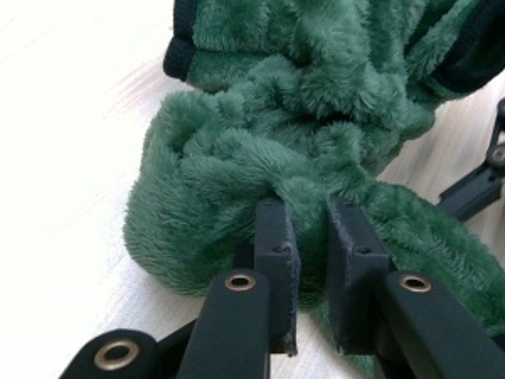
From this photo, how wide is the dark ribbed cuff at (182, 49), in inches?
0.5
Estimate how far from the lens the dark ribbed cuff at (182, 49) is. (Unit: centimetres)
15.9
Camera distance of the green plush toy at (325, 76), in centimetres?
12.9
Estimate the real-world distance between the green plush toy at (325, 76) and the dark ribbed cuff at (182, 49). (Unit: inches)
2.7
